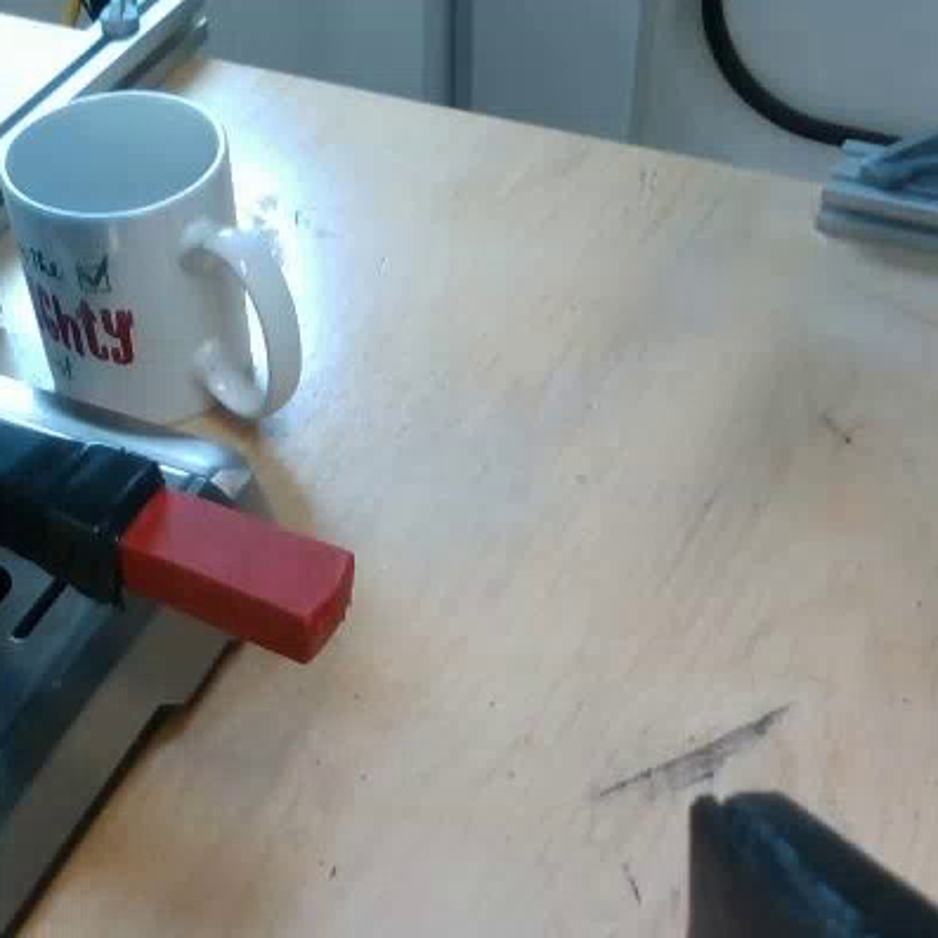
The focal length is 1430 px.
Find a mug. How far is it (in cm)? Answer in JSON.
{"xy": [140, 263], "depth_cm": 49.2}
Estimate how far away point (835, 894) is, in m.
0.10
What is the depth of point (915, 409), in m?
0.53
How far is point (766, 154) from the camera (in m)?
1.44
